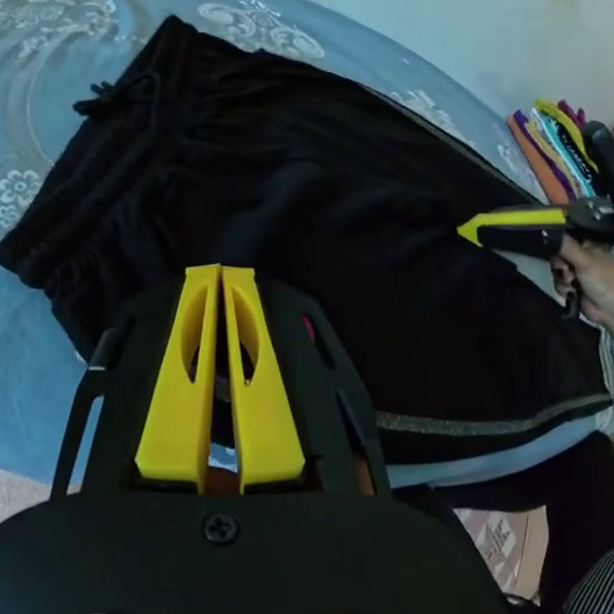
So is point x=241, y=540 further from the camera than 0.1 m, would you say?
no
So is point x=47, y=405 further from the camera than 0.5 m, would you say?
no
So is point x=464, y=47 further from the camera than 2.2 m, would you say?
no
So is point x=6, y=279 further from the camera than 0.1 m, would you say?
yes
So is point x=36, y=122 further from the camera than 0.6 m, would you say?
no
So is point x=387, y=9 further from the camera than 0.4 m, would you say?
yes
